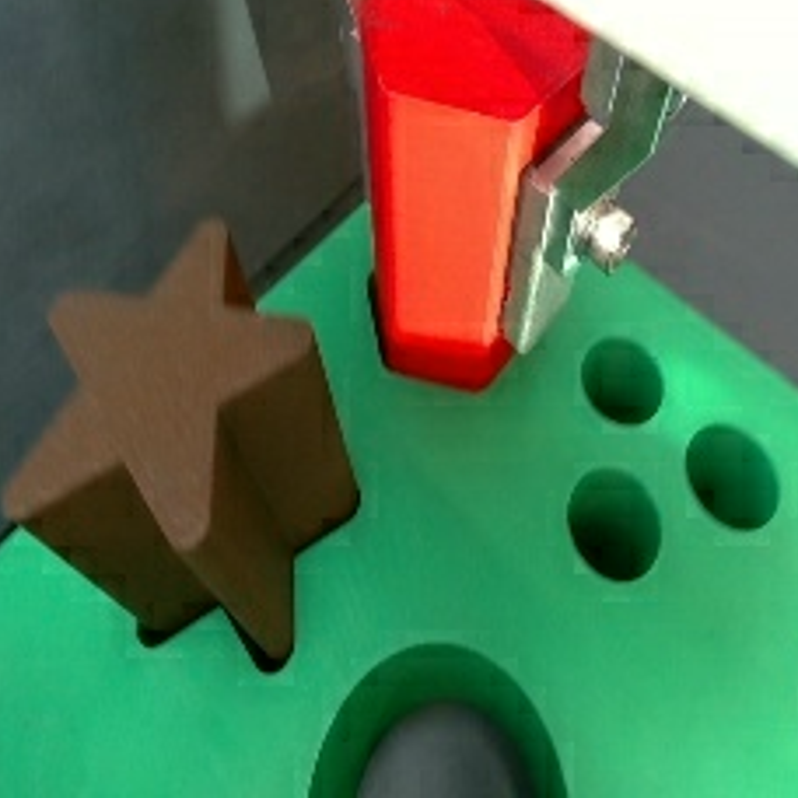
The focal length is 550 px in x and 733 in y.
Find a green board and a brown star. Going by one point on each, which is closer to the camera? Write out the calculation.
Green board: pixel (684, 341), depth ≈ 15.6 cm
Brown star: pixel (183, 432), depth ≈ 9.6 cm
Comparison: 9.6 < 15.6
Closer to the camera: brown star
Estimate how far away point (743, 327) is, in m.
0.217
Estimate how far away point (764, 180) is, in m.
0.252
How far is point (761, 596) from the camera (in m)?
0.124
